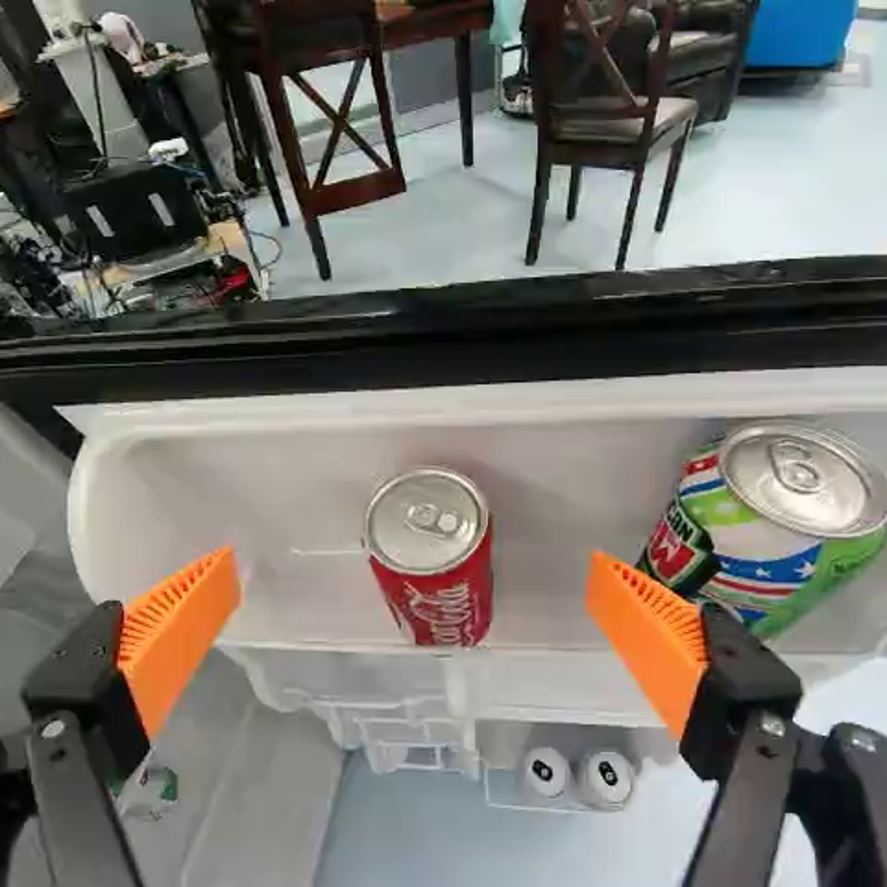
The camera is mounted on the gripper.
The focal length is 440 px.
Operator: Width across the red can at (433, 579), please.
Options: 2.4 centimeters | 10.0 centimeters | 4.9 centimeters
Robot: 4.9 centimeters
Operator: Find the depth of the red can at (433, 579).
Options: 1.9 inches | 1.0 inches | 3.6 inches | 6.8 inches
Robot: 6.8 inches
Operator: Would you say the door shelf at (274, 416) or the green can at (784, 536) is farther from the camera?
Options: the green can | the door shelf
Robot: the door shelf
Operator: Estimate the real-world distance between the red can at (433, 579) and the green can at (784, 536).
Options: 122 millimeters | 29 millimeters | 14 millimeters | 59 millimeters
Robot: 122 millimeters
